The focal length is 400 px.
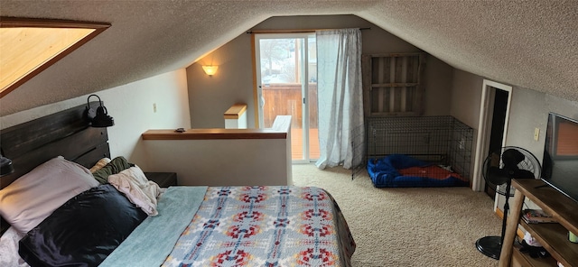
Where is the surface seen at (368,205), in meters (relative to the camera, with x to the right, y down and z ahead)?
(0.89, 0.80, 4.41)

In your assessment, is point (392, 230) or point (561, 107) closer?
point (561, 107)

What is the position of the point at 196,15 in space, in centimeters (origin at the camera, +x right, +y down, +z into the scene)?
(-54, -69, 234)

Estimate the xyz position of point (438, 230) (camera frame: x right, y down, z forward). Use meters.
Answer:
(1.43, 0.93, 3.80)

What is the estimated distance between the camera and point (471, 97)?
190 inches

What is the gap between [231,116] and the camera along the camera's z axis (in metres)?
5.04

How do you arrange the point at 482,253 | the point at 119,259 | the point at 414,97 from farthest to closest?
the point at 414,97, the point at 482,253, the point at 119,259

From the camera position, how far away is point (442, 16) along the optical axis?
220cm

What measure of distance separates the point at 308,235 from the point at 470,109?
10.9 feet

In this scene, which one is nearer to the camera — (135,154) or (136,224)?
(136,224)

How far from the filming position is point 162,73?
446cm

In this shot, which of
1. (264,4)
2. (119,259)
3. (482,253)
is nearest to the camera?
(119,259)

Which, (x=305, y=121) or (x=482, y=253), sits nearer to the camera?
(x=482, y=253)

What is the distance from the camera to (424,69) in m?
5.42

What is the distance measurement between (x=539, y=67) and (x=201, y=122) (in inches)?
177

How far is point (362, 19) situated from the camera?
211 inches

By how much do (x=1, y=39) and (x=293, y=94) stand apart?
4.28m

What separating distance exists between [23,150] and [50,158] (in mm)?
247

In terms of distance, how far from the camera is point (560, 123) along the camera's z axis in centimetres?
280

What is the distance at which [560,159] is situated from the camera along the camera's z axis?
280 cm

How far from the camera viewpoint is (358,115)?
18.3 feet

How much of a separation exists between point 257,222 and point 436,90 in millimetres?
3861

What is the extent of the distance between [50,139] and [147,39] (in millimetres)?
963
